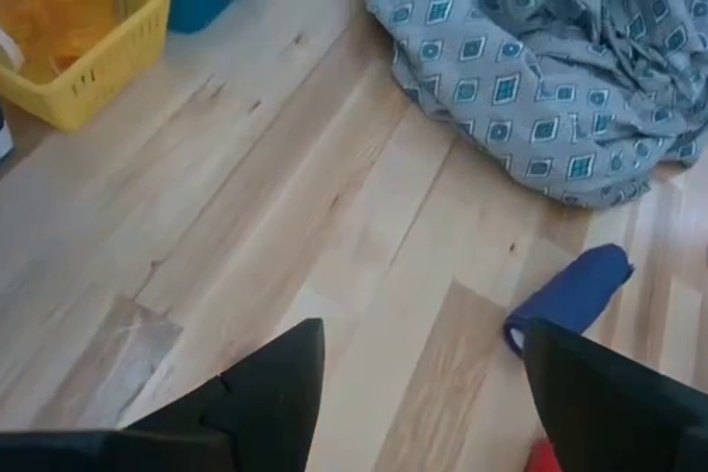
Could you estimate how far the yellow tray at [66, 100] is from the fingertips of the gripper in cm?
Roughly 25.5 centimetres
